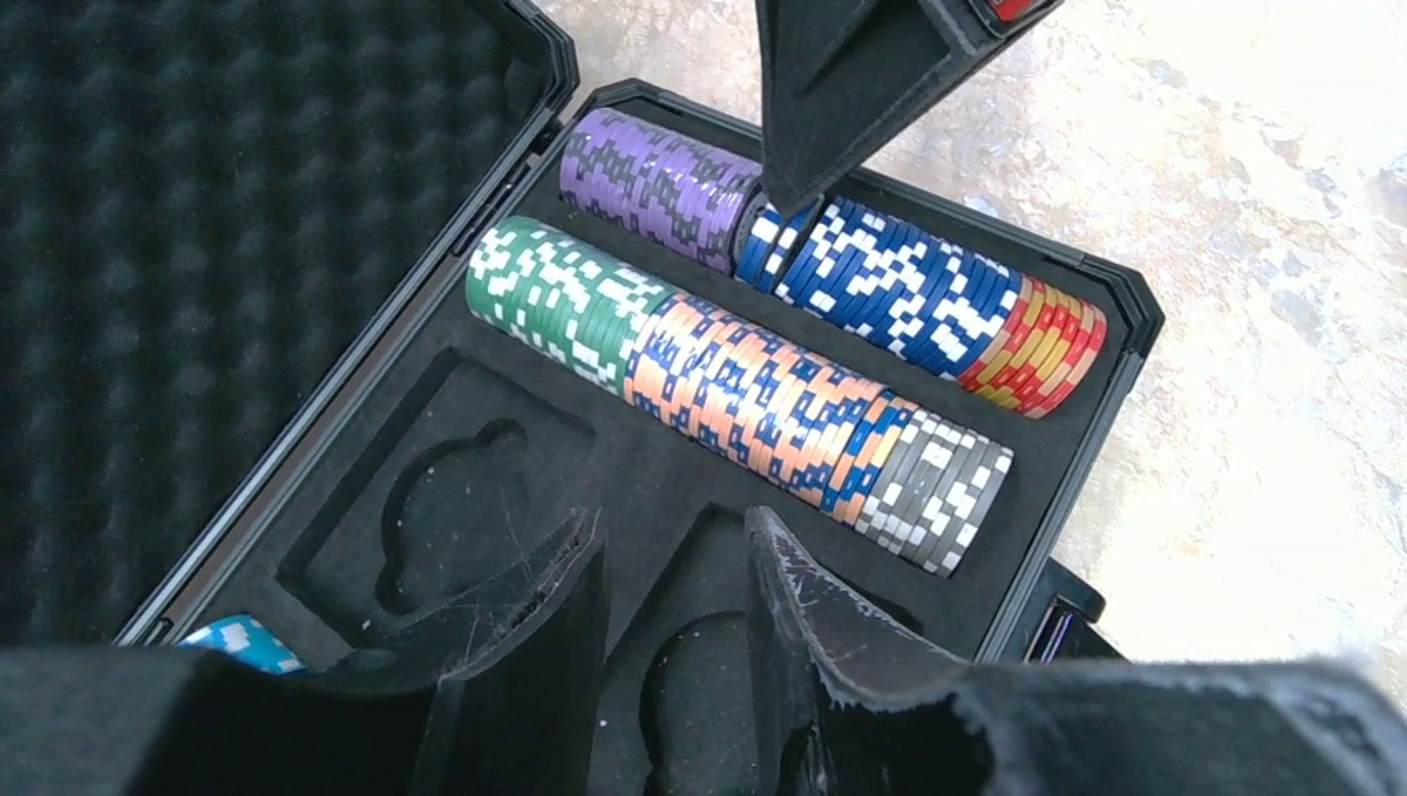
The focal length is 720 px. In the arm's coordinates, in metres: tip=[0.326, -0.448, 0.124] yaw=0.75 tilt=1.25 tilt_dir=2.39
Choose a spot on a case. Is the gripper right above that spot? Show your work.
Case: pixel (306, 125)
Spot straight below the gripper: (728, 578)
Gap right in the picture ≈ -0.142 m
Gap up in the picture ≈ 0.153 m
Picture right, in the arm's axes = (cos(yaw), sin(yaw)) = (cos(0.75), sin(0.75)) = (0.732, 0.682)
Picture up, in the arm's axes = (-sin(yaw), cos(yaw)) = (-0.682, 0.732)
Move = gap right × picture right + gap up × picture up = -0.142 × (0.732, 0.682) + 0.153 × (-0.682, 0.732) = (-0.208, 0.015) m
Goal = tip + move = (0.326, -0.448) + (-0.208, 0.015) = (0.118, -0.433) m
Distance to move = √((-0.208)² + 0.015²) = 0.209 m
Lined up (within 0.02 m)? 0.209 ≥ 0.02, so no
